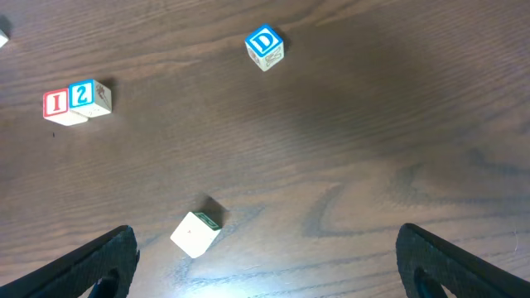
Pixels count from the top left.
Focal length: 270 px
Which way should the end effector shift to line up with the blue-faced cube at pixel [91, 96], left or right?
left
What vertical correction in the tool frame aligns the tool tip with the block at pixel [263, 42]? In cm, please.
up by 5.5
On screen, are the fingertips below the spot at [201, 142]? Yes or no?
yes
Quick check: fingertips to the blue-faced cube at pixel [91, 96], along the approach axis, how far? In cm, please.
20.9
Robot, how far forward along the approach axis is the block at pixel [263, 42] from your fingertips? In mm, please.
224
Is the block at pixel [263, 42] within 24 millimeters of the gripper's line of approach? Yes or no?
no
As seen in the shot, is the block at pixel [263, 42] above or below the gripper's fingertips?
above
